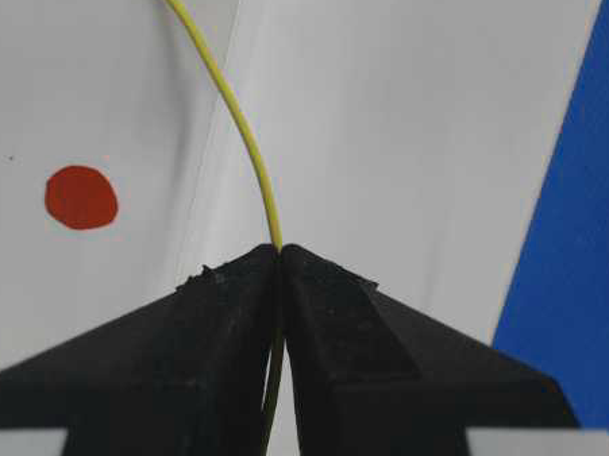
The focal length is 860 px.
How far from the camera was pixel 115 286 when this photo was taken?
0.21 metres

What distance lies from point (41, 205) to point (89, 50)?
38 millimetres

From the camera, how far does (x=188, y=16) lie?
0.18 m

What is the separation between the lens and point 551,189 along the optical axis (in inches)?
9.36

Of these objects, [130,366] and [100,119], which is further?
[100,119]

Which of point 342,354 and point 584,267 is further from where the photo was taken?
point 584,267

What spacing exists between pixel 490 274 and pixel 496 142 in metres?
0.04

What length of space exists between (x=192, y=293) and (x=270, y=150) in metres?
0.11

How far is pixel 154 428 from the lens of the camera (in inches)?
2.72

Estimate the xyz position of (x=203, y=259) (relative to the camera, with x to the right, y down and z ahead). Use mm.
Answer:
(-27, 8, 228)

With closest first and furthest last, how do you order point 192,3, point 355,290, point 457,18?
point 355,290, point 192,3, point 457,18

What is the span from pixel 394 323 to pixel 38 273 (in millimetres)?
124

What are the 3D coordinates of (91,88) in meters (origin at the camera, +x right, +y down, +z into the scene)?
(-0.047, -0.031, 0.190)

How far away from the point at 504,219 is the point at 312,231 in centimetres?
5.2

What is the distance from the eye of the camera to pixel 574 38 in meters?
0.23

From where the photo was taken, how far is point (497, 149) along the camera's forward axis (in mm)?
231

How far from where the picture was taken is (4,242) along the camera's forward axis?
0.20 metres

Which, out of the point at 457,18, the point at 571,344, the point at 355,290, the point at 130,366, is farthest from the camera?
the point at 571,344

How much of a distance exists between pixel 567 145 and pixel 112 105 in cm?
12.2

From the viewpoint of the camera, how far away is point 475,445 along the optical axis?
7.0 cm

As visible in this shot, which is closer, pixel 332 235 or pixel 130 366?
pixel 130 366

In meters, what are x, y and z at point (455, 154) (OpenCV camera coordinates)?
(0.040, -0.019, 0.230)

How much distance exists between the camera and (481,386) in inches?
3.02
